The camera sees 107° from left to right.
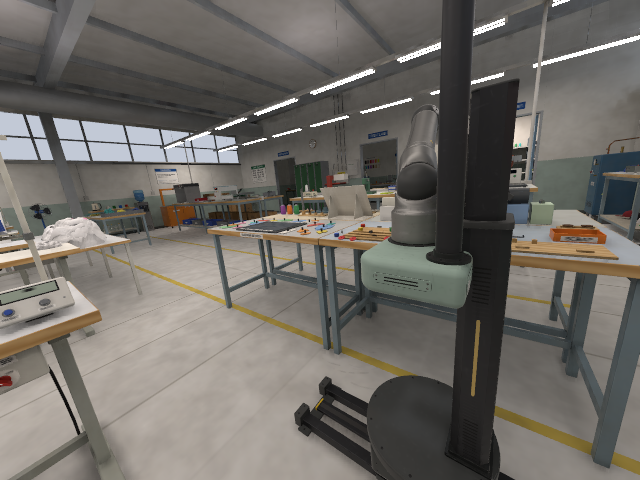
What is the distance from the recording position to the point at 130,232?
7850mm

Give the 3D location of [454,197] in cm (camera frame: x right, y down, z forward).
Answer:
(26.9, -8.5, 47.6)

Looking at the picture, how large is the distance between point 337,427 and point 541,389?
1.032 meters

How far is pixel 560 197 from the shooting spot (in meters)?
5.045

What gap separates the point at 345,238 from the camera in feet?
4.254

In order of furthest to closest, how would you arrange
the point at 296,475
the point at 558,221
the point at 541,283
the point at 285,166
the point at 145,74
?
the point at 285,166 > the point at 145,74 > the point at 541,283 > the point at 558,221 > the point at 296,475

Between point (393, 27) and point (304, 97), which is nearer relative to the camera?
point (393, 27)

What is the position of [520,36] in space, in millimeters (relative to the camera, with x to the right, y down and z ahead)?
(4079, -4140, 4837)

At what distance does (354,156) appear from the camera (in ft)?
24.838

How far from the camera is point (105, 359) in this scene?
5.559 feet

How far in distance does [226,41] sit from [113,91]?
4146mm

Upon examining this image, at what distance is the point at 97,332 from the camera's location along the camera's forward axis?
6.746ft

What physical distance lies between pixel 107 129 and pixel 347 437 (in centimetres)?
1004.5

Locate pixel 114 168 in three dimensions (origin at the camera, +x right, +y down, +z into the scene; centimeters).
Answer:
(-640.9, -223.0, 741.6)

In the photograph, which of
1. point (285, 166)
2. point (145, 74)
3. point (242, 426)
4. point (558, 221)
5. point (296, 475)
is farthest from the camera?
point (285, 166)

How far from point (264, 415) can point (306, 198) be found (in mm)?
3363

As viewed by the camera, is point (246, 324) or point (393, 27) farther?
point (393, 27)

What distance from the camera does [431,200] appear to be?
2.065ft

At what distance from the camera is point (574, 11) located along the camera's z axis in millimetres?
4211

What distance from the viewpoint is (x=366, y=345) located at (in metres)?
1.603

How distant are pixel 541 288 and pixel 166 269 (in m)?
4.616

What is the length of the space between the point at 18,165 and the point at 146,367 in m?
8.188

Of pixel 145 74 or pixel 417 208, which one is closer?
pixel 417 208
